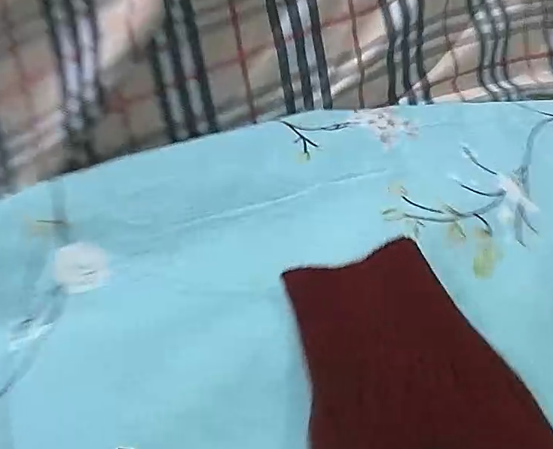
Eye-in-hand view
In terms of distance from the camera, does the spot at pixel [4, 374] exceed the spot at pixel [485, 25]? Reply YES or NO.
NO
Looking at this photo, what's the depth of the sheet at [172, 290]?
About 19 cm
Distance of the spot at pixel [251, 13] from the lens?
About 19 cm
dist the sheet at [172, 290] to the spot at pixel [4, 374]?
About 8 cm
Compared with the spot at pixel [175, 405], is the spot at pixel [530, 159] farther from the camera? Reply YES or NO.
YES
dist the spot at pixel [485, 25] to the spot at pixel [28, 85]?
About 22 cm
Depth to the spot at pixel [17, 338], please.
About 18 cm
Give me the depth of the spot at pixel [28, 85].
About 18 cm
